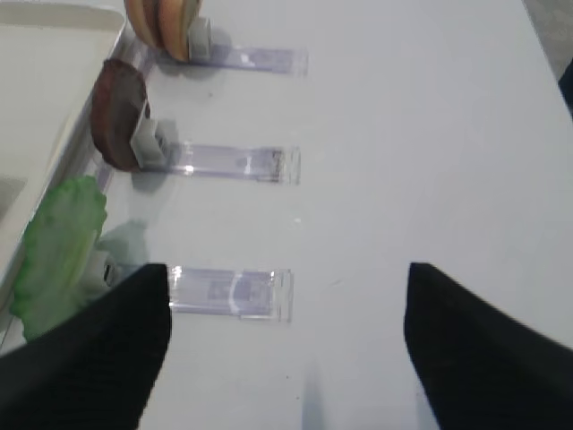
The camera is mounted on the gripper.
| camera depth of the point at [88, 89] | 0.45 m. |
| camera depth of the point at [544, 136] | 0.43 m. |
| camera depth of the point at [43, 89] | 0.44 m. |
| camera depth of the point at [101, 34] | 0.50 m. |
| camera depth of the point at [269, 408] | 0.28 m. |
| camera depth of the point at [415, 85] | 0.47 m. |
